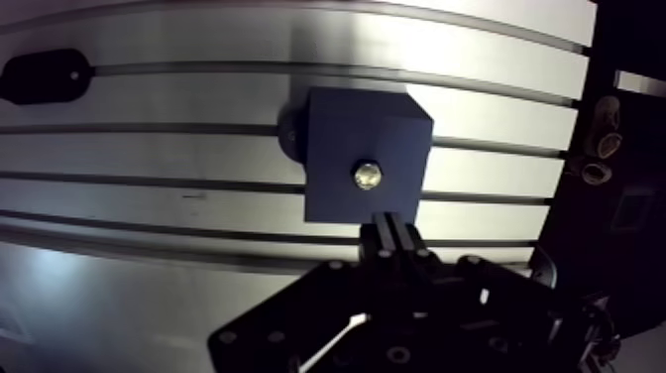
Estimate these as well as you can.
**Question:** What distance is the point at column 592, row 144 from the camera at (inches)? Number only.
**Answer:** 48.2

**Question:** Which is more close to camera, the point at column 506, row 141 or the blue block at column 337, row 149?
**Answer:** blue block at column 337, row 149

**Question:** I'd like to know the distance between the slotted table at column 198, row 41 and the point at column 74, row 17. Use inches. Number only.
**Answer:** 4.7

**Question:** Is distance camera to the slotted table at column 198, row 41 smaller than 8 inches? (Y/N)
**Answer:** N.

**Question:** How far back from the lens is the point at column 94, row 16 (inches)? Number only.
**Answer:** 9.5

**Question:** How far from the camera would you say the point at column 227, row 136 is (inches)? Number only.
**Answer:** 11.5

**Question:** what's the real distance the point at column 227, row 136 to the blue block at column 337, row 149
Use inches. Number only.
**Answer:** 4.3

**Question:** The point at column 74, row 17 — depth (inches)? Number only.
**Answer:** 9.6

